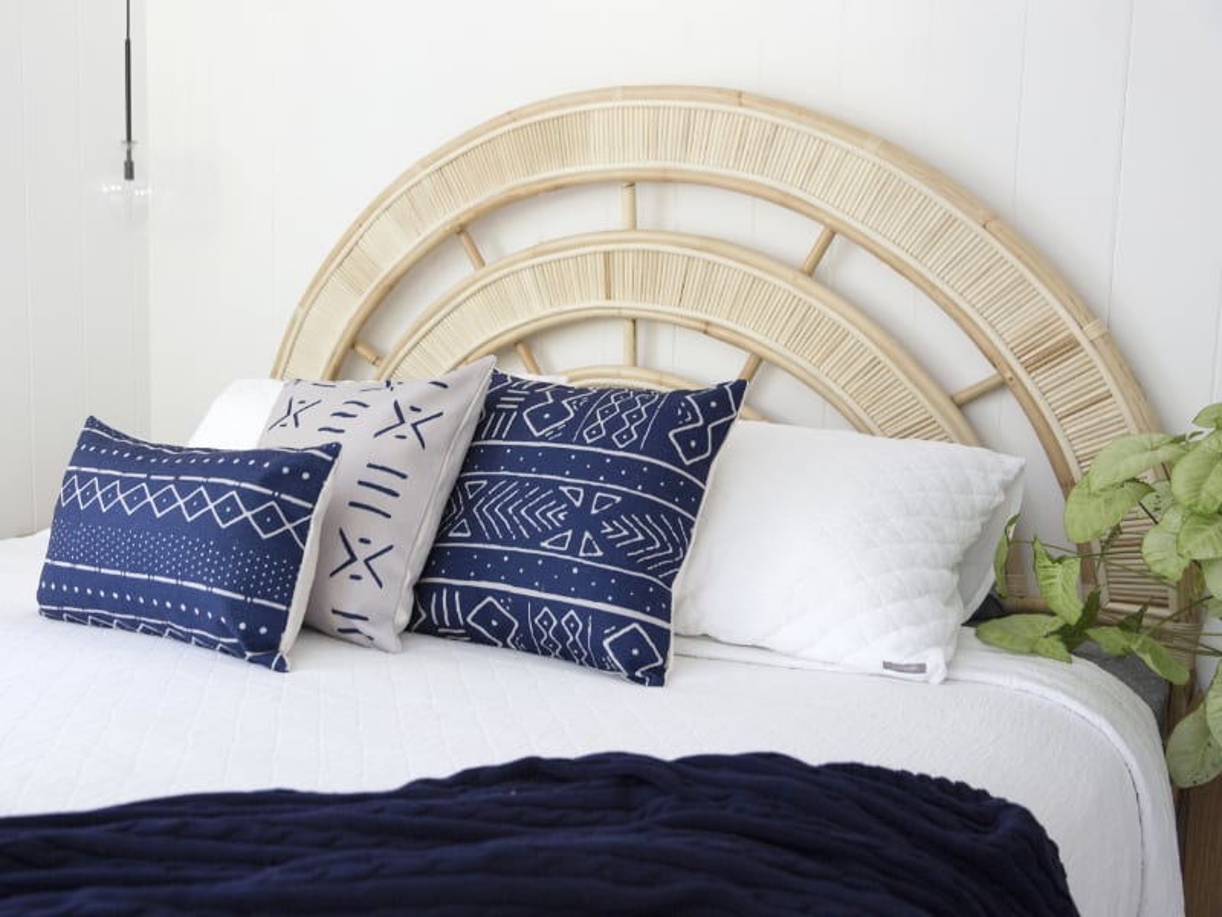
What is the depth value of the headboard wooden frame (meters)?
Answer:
3.73 m
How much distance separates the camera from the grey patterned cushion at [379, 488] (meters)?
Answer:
3.14 m
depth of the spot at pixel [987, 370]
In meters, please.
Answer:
3.58 m
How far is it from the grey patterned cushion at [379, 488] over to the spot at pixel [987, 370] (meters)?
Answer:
1.17 m
